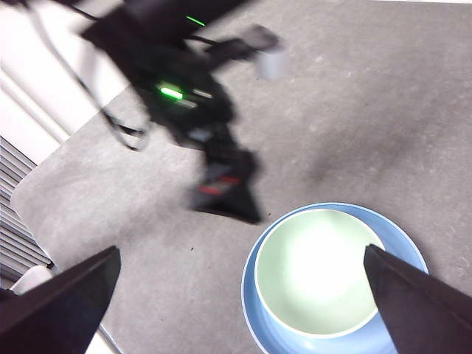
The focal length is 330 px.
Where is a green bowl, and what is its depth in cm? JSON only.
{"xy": [312, 283], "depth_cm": 37.7}
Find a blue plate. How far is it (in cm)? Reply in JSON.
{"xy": [371, 339], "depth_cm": 33.7}
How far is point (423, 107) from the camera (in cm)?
49.7
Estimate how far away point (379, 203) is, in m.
0.428
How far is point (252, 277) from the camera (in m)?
0.403
